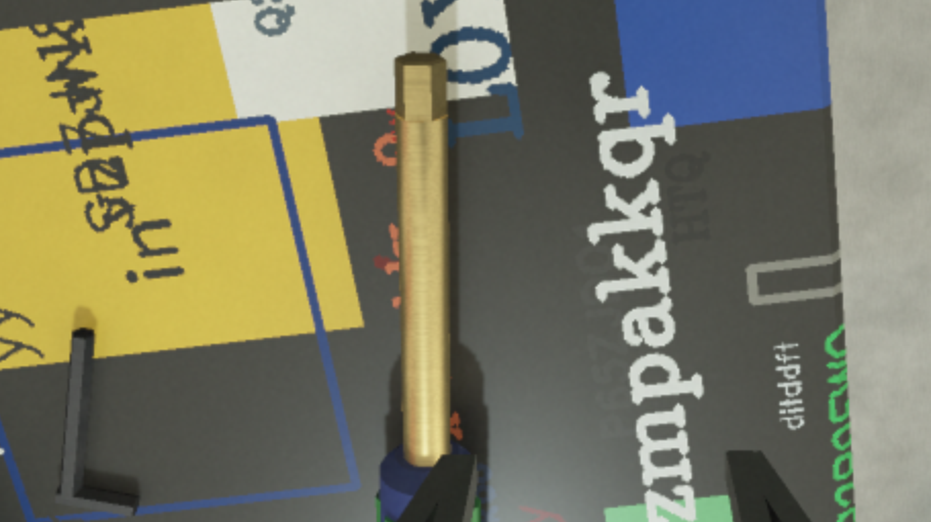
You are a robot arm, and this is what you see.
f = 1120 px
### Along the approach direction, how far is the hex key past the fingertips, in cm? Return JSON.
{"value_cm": 6.2}

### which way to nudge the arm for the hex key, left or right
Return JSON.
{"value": "left"}

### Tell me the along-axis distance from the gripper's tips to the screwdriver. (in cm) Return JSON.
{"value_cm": 5.1}

